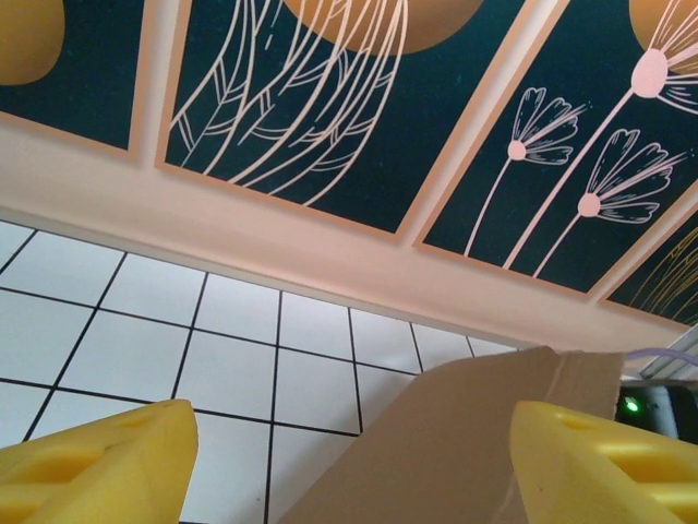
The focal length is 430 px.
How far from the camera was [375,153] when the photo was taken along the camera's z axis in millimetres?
523

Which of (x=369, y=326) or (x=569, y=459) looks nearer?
(x=569, y=459)

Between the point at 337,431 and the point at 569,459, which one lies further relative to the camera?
the point at 337,431

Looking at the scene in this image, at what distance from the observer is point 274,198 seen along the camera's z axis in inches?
21.61

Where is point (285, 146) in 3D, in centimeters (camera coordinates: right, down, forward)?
(-7.3, -13.9, 51.0)

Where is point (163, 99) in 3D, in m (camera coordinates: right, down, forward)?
(-0.201, -0.179, 0.467)

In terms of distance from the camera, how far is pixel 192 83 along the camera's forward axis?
0.46 m

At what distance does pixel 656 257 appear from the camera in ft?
2.17

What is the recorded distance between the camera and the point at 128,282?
1.634 ft

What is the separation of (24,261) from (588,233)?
72.0 cm

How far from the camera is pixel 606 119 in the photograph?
515 millimetres

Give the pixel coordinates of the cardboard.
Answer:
(458, 438)

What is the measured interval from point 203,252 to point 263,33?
28.6 centimetres

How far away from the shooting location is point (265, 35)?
1.428ft

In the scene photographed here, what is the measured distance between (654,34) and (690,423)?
0.40 metres

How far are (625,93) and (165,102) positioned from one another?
0.52 metres

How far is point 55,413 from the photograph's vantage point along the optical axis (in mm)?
363

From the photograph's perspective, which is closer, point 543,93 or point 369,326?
point 543,93
